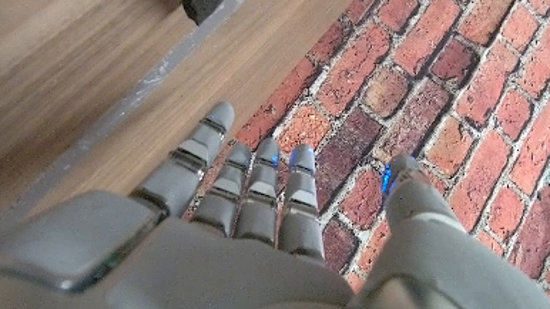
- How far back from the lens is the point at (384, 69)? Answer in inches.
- 21.6 inches
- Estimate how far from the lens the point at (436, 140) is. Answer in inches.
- 20.4 inches
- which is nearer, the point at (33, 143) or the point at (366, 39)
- The point at (33, 143)
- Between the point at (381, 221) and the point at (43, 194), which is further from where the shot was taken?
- The point at (381, 221)
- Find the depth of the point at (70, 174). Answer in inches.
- 8.1 inches
